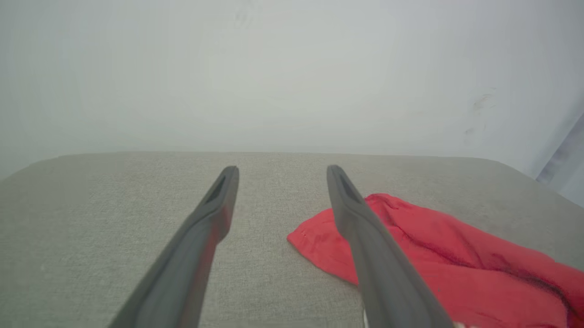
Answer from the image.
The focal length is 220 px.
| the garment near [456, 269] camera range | 197 mm |
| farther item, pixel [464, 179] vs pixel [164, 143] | pixel [164, 143] |
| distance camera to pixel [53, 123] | 519 mm |
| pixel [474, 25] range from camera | 557 mm |
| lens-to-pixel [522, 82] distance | 661 mm |
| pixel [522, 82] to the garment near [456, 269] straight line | 818 mm |
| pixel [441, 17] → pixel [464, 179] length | 407 mm |
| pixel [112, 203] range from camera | 290 mm |
